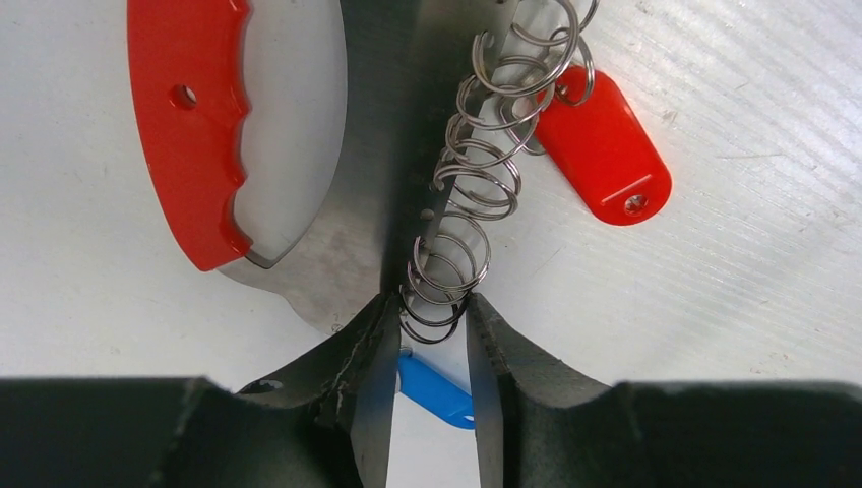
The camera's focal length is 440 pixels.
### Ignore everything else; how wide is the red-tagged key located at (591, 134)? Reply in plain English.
Maybe 2.1 centimeters.

